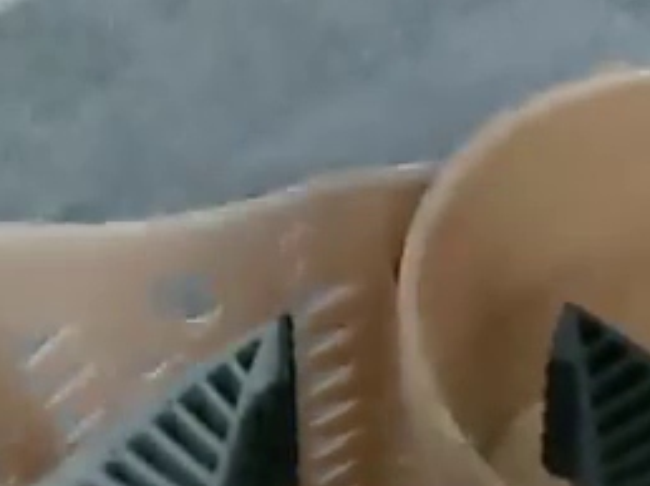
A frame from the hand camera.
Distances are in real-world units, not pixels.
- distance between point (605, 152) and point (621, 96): 1.2 cm
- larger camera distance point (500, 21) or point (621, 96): point (500, 21)
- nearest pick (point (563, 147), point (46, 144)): point (563, 147)
